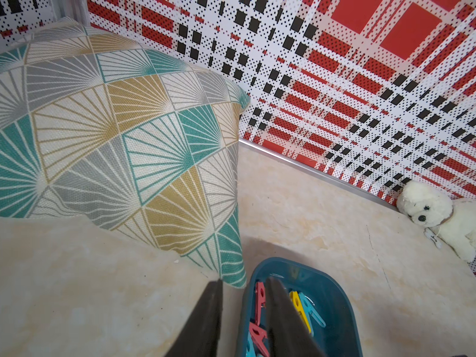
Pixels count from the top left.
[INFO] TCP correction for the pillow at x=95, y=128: 15.0 centimeters to the left, 3.7 centimeters up.
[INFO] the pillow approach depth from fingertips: 14.1 centimeters.
